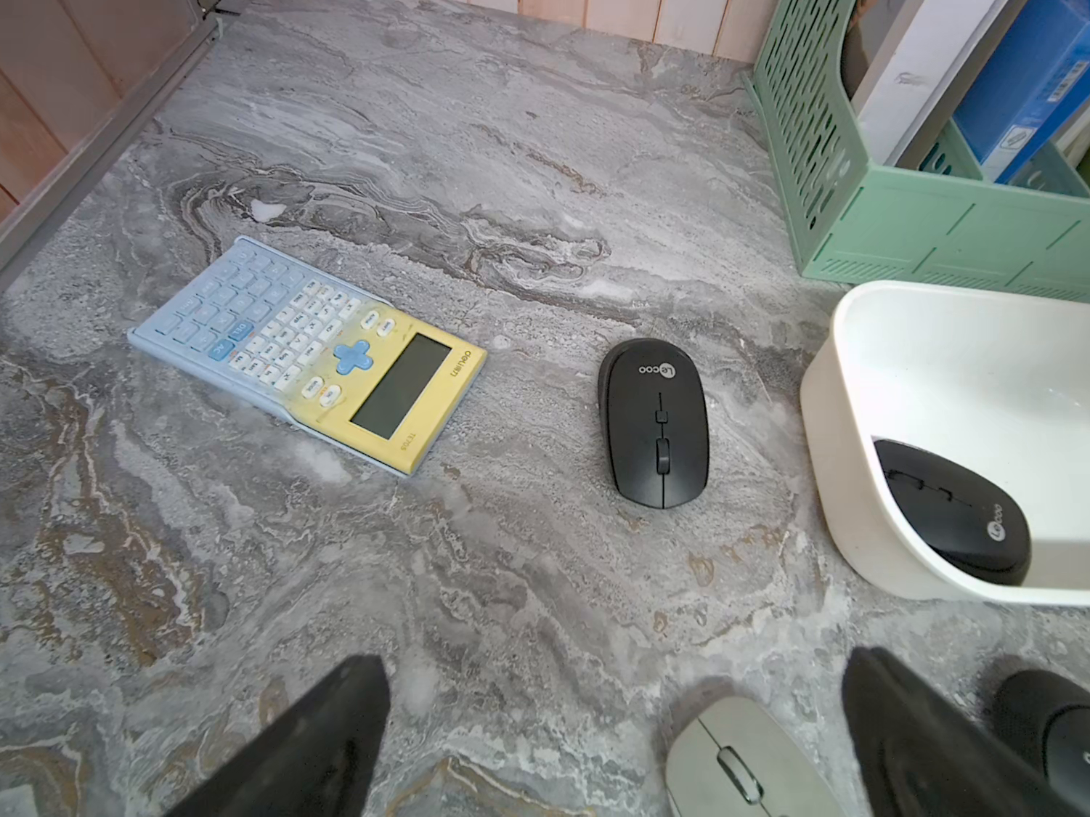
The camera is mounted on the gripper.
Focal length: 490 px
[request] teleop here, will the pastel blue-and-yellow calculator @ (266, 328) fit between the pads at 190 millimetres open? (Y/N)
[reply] Y
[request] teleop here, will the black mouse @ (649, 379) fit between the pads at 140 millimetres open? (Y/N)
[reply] Y
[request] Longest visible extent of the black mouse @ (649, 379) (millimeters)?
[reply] ~89 millimetres
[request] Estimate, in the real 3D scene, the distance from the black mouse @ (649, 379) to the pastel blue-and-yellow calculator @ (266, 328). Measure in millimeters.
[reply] ~204 millimetres
